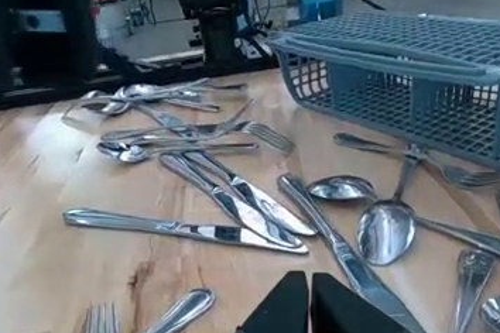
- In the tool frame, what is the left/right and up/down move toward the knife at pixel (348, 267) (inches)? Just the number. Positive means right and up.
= [+1.6, -3.3]
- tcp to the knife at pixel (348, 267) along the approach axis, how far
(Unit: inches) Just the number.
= 6.9
